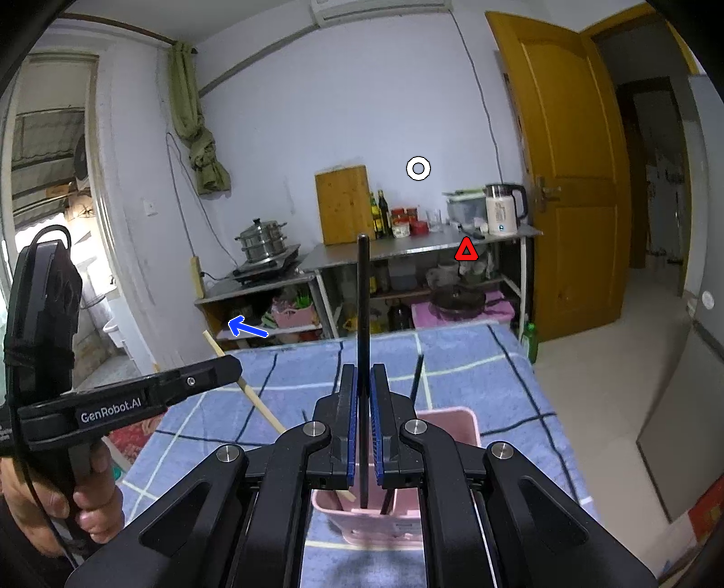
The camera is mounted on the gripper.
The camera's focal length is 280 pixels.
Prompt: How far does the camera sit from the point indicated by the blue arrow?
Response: About 1.53 m.

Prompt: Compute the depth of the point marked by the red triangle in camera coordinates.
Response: That's 1.45 m.

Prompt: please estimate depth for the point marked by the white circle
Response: It's 1.44 m away.

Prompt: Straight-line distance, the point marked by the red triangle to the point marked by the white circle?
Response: Best guess: 0.53 m.

